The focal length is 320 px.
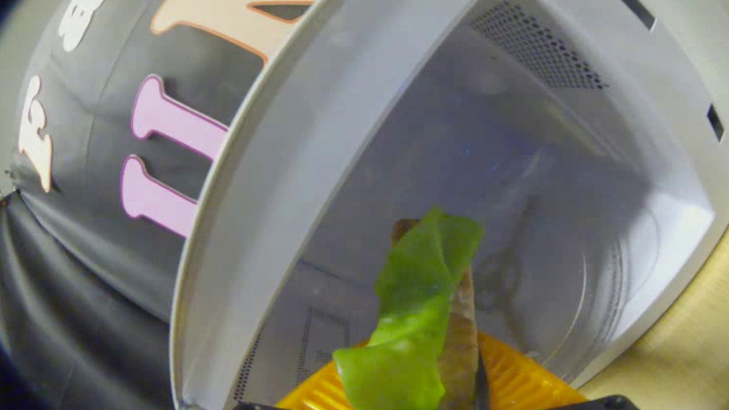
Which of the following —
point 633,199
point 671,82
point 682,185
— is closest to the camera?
point 671,82

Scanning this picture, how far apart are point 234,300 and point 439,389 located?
0.07 m

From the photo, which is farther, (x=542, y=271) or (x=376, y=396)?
(x=542, y=271)

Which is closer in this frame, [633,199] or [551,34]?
[551,34]

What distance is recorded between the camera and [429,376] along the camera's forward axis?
0.08 metres

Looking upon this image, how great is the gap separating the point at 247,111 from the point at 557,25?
0.327ft

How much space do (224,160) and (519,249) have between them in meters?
0.22

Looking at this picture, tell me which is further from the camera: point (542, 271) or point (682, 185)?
point (542, 271)

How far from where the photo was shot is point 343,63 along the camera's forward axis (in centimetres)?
6.7

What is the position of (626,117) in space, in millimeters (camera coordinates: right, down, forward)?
(111, -44, 94)

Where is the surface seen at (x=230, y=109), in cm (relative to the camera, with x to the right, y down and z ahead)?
(-20.9, -15.9, 42.0)

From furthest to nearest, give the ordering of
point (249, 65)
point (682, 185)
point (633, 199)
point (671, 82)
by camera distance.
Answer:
point (249, 65) > point (633, 199) > point (682, 185) > point (671, 82)

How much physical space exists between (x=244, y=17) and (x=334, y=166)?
448mm

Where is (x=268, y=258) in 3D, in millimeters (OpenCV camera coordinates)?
(-29, 18, 87)

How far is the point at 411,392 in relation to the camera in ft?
0.24

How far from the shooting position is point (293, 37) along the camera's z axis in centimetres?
6.4

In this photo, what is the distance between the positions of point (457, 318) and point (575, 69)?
120mm

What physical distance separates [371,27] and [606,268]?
0.628 feet

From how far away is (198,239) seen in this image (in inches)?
3.29

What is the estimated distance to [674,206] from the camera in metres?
0.11

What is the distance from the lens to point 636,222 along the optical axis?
0.14 meters

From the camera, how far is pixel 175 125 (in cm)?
42.7

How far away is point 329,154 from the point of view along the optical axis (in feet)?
0.25
